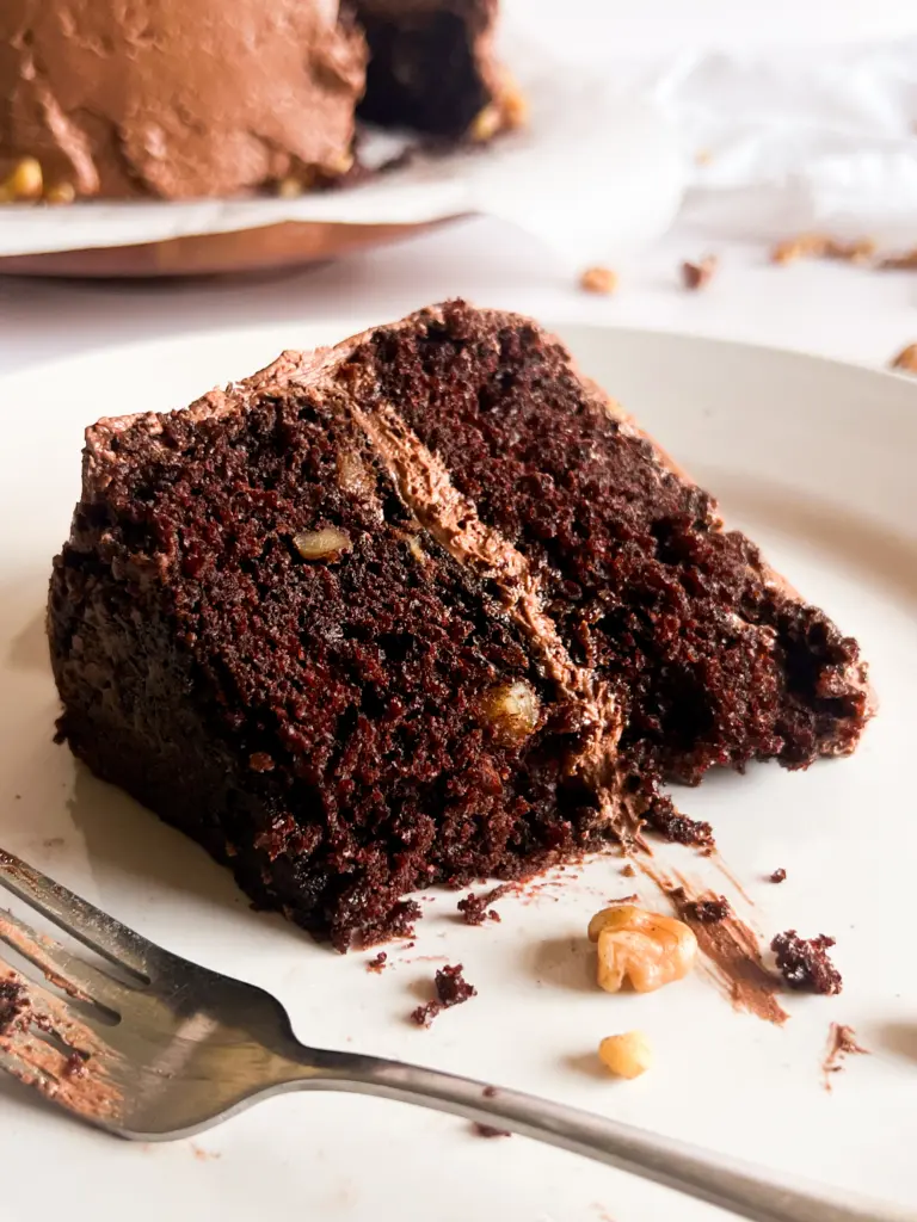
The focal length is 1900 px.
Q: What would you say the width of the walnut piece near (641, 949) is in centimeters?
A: 1.3
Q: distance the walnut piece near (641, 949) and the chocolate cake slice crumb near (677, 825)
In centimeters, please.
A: 2.7
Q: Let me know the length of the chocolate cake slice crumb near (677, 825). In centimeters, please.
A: 1.0
